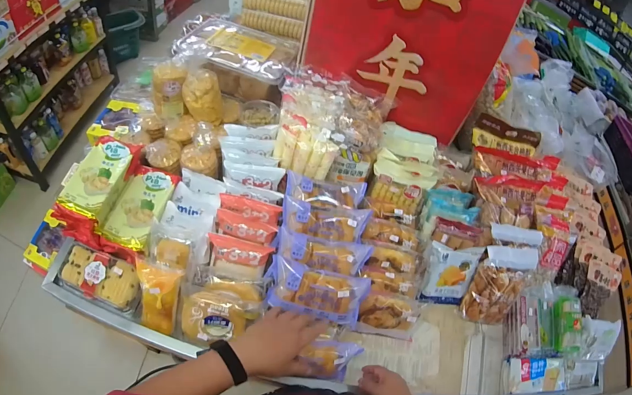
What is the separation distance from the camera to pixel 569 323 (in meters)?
0.675

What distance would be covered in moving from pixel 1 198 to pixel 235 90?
150.8 centimetres

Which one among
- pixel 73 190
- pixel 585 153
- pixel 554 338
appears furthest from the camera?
pixel 585 153

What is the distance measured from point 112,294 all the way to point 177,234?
19.4cm

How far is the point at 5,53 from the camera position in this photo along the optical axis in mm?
873

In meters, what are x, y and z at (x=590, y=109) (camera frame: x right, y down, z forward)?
(1.608, -0.470, 1.420)

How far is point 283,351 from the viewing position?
0.461 meters

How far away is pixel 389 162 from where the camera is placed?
0.826 metres

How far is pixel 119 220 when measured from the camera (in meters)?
0.630

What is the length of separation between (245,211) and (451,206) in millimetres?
508

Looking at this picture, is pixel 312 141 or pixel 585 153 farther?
pixel 585 153

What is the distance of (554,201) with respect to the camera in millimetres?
852

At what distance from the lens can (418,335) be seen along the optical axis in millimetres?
740

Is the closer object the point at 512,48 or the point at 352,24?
the point at 352,24

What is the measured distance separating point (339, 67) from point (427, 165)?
13.15 inches

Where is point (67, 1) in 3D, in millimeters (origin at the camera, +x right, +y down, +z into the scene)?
(-1214, -978, 1133)

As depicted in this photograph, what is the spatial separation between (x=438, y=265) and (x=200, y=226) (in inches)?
21.52

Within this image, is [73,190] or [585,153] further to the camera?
[585,153]

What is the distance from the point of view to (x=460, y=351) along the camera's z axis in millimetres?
726

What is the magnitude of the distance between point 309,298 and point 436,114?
23.14 inches

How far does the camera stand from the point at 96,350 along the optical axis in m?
1.011

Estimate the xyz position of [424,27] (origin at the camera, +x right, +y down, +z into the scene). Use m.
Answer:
(0.265, -0.391, 0.695)

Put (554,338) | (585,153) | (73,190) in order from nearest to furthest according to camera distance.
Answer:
(73,190) < (554,338) < (585,153)
